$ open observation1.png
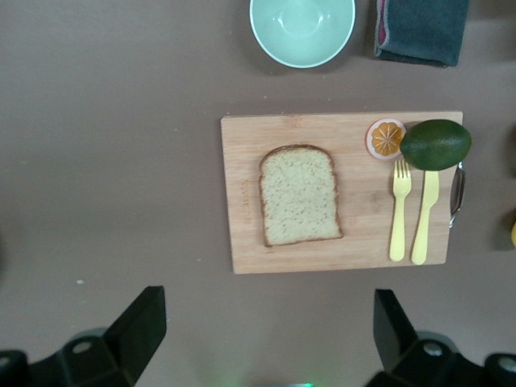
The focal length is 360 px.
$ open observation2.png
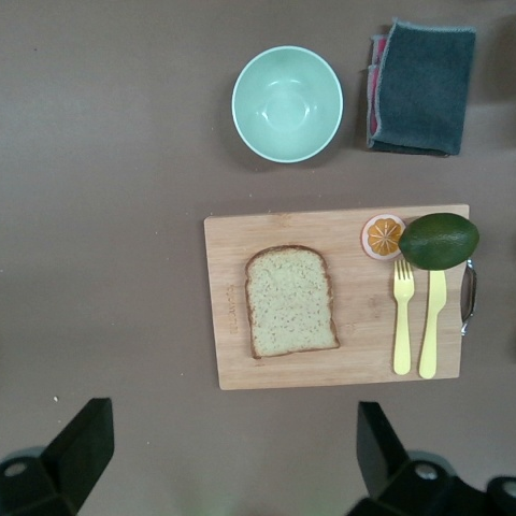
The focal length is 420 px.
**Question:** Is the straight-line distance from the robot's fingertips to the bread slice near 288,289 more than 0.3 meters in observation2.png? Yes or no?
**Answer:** Yes

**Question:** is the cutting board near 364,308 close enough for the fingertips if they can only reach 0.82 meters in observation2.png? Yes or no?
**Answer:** Yes

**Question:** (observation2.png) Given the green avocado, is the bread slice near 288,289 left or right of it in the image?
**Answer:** Left

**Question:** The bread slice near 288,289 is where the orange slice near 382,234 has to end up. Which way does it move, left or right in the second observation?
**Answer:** Left

